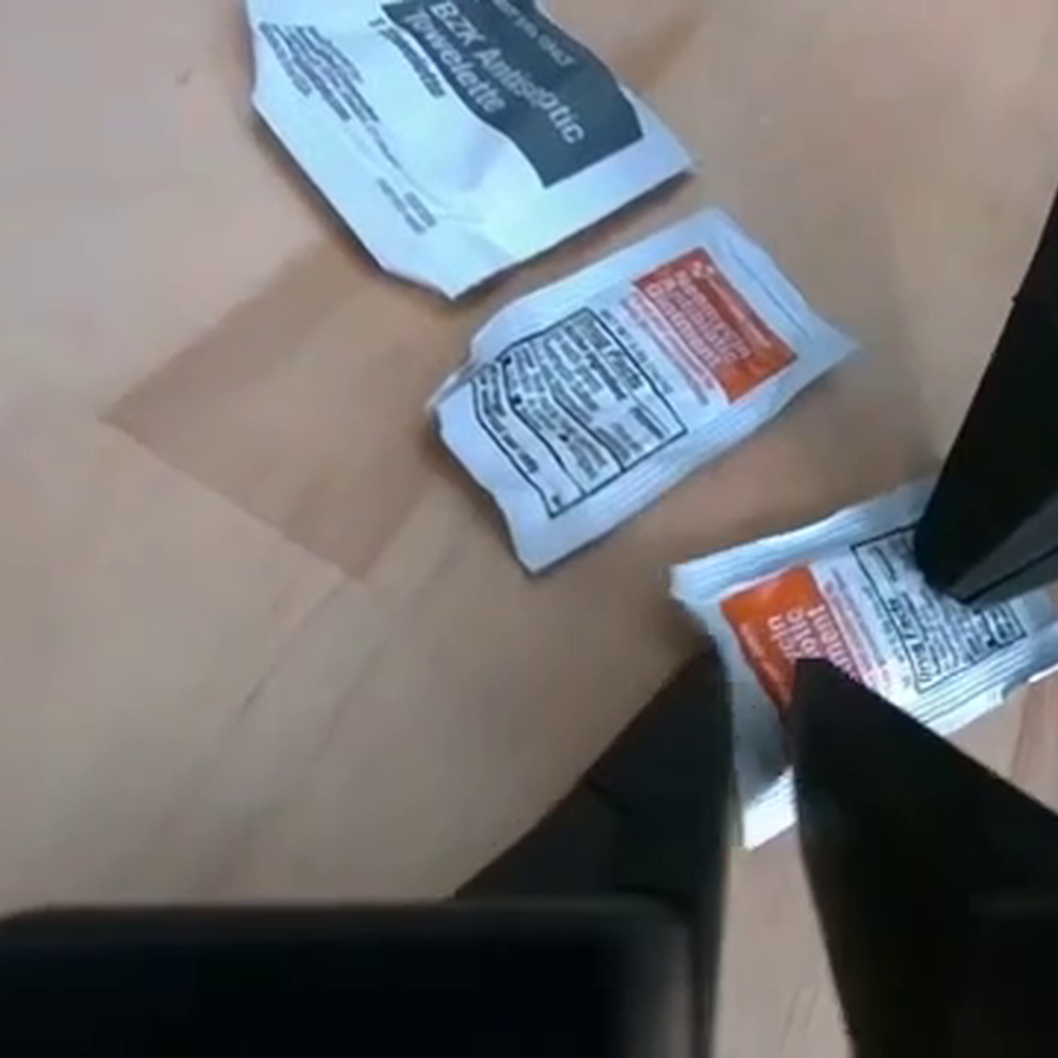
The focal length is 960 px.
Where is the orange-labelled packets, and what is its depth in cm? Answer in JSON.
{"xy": [639, 374], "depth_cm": 12.6}
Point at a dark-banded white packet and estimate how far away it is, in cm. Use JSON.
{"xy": [456, 119], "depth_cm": 12.7}
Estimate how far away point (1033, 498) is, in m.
0.120
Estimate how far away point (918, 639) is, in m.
0.131
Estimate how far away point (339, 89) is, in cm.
12.1
